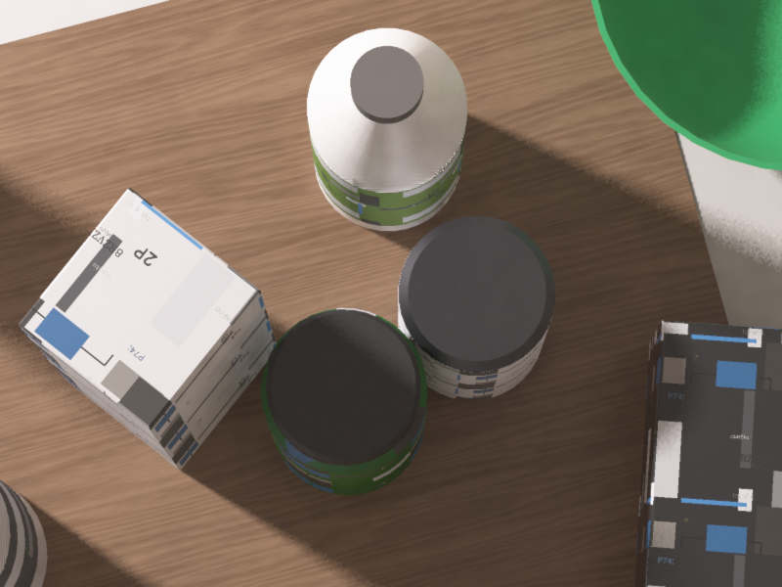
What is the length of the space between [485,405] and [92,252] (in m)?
0.257

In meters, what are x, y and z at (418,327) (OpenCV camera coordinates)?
(0.012, 0.014, 1.433)

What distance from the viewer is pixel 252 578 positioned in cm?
154.1

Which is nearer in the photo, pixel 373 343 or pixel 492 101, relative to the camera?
pixel 373 343

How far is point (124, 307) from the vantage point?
136.0 cm

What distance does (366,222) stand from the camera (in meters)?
1.546

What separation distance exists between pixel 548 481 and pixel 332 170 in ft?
0.622

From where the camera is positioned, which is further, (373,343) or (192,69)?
(192,69)

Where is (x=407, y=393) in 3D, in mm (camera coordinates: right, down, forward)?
(7, 41, 1411)

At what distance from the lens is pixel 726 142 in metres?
1.527

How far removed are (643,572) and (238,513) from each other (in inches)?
7.47

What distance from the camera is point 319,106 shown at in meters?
1.436

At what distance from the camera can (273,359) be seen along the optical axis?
1.414 meters

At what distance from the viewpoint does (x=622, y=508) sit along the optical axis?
5.068 ft

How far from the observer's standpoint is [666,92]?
1.538 meters

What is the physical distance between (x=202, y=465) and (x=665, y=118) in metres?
0.260

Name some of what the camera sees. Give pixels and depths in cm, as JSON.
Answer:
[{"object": "box", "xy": [152, 328], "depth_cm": 135.9}, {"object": "can", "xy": [476, 305], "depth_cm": 143.4}]
